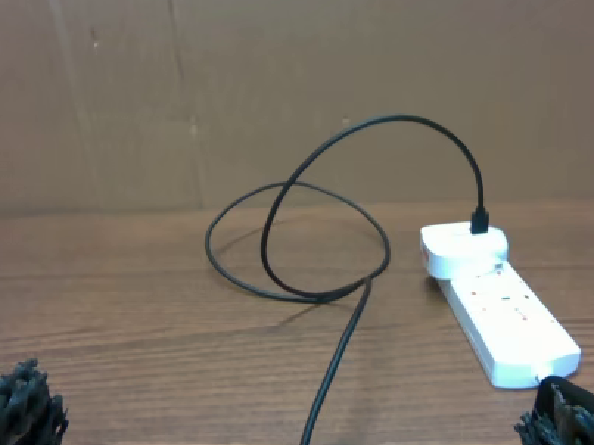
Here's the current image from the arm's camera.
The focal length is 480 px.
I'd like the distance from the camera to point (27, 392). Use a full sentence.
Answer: Relative to the camera, point (27, 392) sits at a depth of 8.4 centimeters.
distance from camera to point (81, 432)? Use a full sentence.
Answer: The camera depth at point (81, 432) is 31.6 centimeters.
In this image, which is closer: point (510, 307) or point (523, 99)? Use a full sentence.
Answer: Between point (523, 99) and point (510, 307), the nearer to the camera turns out to be point (510, 307).
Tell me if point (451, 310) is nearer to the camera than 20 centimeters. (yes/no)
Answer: No
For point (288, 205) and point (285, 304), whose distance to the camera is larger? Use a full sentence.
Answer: Comparing how far point (288, 205) and point (285, 304) are from the camera, the farther is point (288, 205).
